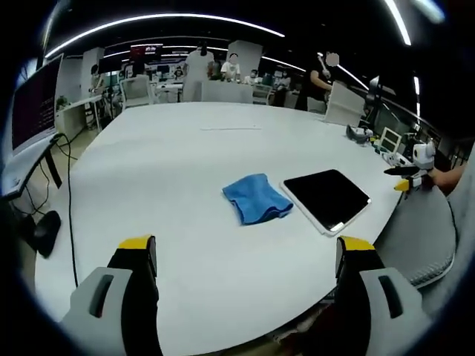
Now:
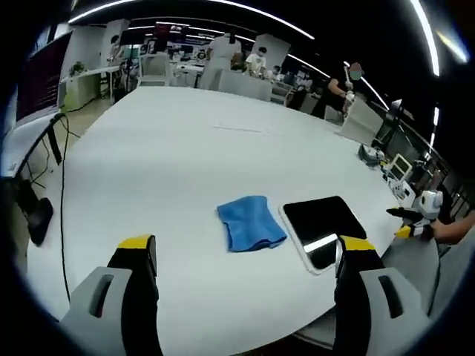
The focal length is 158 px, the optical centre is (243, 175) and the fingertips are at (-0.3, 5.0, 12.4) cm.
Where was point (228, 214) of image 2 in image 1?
[234, 193]
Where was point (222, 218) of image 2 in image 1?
[228, 197]
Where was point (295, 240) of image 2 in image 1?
[302, 208]
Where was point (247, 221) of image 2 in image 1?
[252, 195]
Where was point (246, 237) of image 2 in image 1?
[255, 209]
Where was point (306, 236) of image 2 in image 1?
[312, 205]
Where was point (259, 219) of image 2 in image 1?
[262, 191]
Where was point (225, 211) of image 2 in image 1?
[231, 190]
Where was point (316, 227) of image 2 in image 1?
[320, 196]
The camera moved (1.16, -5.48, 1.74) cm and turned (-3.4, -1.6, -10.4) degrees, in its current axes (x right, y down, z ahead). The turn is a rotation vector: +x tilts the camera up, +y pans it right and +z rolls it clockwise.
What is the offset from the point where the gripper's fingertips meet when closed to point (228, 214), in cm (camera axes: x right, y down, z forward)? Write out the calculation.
Match in image 1: (234, 193)
Lens distortion: small
Corrected for the turn = (234, 193) rotated by (3.4, 1.6, 10.4) degrees = (236, 182)
Shift in y = 182 - 214 = -32 px
Pixels from centre = 182 - 175 = 7 px
Depth = (focal length * move down - pixels from centre * move ahead) / shift = (158 * (-5.48) - 7 * 1.74) / (-32) = (-865.84 - 12.18) / (-32) = -878.02 / (-32) = 27.4 cm
Right of the camera ≈ -2.6 cm
Down from the camera ≈ 7.0 cm
Offset = (right, down, depth) - fingertips = (-2.6, 7.0, 27.4) - (-0.3, 5.0, 12.4) = (-2.3, 2.0, 15.0) cm
Is that point where the fingertips would close? no
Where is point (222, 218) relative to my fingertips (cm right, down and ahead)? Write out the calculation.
Match in image 1: (228, 197)
Lens distortion: small
Corrected for the turn = (228, 197) rotated by (3.4, 1.6, 10.4) degrees = (230, 185)
Shift in y = 185 - 218 = -33 px
Pixels from centre = 185 - 175 = 10 px
Depth = (focal length * move down - pixels from centre * move ahead) / shift = (158 * (-5.48) - 10 * 1.74) / (-33) = (-865.84 - 17.4) / (-33) = -883.24 / (-33) = 26.8 cm
Right of the camera ≈ -3.7 cm
Down from the camera ≈ 7.5 cm
Offset = (right, down, depth) - fingertips = (-3.7, 7.5, 26.8) - (-0.3, 5.0, 12.4) = (-3.4, 2.5, 14.4) cm
Is that point where the fingertips would close? no
